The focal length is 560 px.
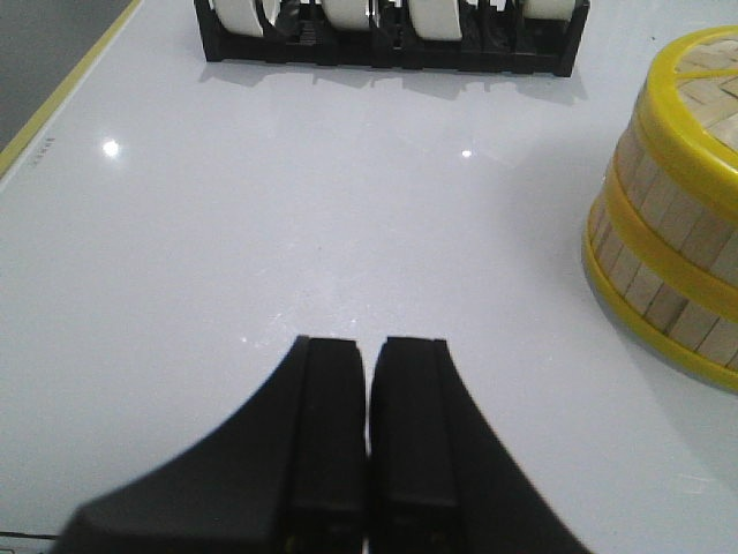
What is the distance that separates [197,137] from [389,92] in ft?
0.65

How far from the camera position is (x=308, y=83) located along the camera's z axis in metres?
0.60

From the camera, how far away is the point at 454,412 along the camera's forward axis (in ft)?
0.30

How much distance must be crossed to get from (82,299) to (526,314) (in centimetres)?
31.0

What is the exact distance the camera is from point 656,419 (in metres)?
0.34

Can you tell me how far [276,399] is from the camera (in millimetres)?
90

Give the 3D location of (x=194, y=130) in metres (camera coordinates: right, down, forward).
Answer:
(-0.167, -0.114, 0.539)

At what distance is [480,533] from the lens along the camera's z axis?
0.224 ft

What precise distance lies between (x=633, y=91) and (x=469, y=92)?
171 millimetres

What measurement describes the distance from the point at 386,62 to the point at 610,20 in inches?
12.01

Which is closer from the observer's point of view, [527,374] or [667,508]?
[667,508]

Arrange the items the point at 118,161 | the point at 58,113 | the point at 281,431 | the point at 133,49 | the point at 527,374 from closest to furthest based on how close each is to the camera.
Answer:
the point at 281,431
the point at 527,374
the point at 118,161
the point at 58,113
the point at 133,49

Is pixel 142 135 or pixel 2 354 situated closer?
pixel 2 354

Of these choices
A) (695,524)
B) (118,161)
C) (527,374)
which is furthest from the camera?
(118,161)

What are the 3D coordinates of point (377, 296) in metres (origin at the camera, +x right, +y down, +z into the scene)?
(0.005, 0.031, 0.397)

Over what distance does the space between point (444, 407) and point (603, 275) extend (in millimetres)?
338

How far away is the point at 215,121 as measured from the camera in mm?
550

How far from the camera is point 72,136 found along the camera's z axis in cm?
53.1

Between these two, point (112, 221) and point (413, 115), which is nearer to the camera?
point (112, 221)

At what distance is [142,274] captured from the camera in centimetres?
41.5

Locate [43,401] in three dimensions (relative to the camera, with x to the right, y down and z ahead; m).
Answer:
(-0.198, 0.091, 0.345)

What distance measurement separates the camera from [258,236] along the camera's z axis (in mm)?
438

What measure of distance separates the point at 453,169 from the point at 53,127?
14.93 inches
